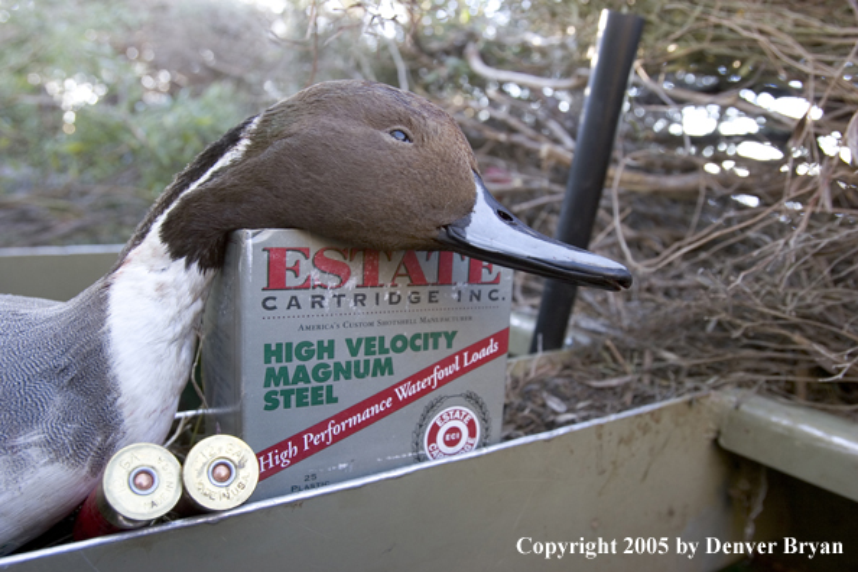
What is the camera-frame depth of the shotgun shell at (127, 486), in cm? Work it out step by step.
Opposite edges: (88, 496), (181, 495)
True span across the line of sight ≈ 2.9 cm
Span in the image = √((181 - 88)² + (496 - 495)²) = 93 px
Focal length ≈ 610 px
Depth = focal length × true span / span in the image = 610 × 2.9 / 93 = 19.0 cm
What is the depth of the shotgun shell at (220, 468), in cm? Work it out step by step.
Opposite edges: (182, 473), (259, 473)
True span across the line of sight ≈ 2.5 cm
Span in the image = 259 - 182 = 77 px
Depth = focal length × true span / span in the image = 610 × 2.5 / 77 = 19.8 cm
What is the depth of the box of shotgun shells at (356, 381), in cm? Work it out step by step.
Opposite edges: (201, 364), (506, 364)
True span across the line of sight ≈ 12.6 cm
Span in the image = 506 - 201 = 305 px
Depth = focal length × true span / span in the image = 610 × 12.6 / 305 = 25.2 cm
